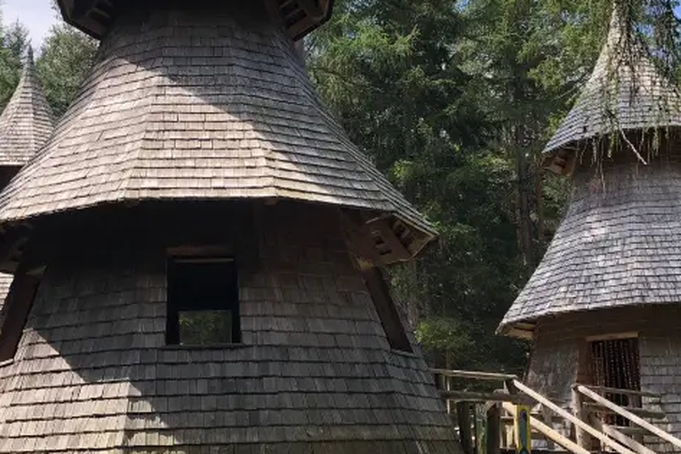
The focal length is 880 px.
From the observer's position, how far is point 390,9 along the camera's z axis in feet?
90.9

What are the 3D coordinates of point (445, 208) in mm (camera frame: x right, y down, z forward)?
(3451, -626, 29616)

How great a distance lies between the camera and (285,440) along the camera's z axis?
9742 millimetres

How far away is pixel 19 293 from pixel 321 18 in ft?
20.8

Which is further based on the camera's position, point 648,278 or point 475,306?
point 475,306

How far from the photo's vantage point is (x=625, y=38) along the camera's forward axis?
741cm

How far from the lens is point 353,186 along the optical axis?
1131 centimetres

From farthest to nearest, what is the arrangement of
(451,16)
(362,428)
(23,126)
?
(451,16), (23,126), (362,428)

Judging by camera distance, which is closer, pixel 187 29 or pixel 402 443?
pixel 402 443

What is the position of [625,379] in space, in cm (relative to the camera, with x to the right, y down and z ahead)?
(623, 335, 1996)

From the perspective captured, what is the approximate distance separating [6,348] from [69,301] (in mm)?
2115

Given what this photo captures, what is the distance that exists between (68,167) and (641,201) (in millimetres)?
12469

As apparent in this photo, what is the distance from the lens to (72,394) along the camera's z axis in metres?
10.0

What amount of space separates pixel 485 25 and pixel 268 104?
24227mm

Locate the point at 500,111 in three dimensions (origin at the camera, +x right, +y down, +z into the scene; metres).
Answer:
(5.76, -4.19, 32.56)

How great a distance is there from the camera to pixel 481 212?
30.8 meters

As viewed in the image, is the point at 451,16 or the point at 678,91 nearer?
the point at 678,91

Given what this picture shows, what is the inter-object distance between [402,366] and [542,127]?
2515 centimetres

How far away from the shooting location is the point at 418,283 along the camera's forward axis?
30.1 m

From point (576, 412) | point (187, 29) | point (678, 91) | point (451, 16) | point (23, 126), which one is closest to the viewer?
point (678, 91)

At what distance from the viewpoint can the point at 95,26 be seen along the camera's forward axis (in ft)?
45.2

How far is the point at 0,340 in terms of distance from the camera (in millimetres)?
12259

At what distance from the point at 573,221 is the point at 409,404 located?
10.4m
